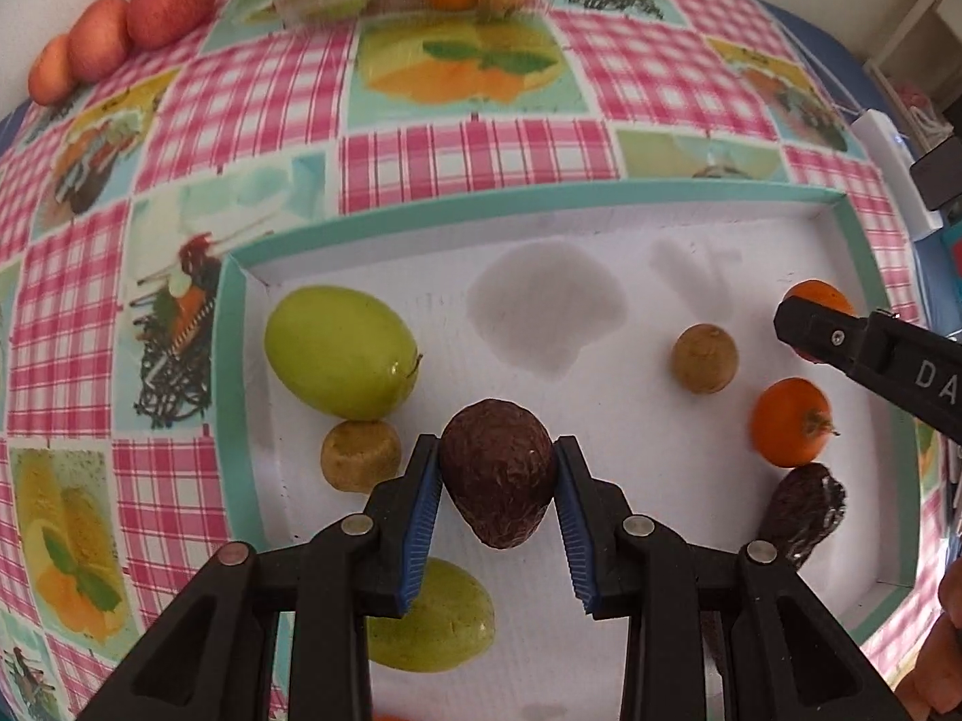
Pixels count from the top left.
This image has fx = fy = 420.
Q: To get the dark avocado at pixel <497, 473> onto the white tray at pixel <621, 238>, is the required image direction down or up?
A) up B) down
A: A
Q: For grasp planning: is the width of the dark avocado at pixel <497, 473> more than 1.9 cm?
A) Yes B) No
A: A
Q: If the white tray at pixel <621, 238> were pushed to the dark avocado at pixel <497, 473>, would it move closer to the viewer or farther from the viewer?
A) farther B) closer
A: B
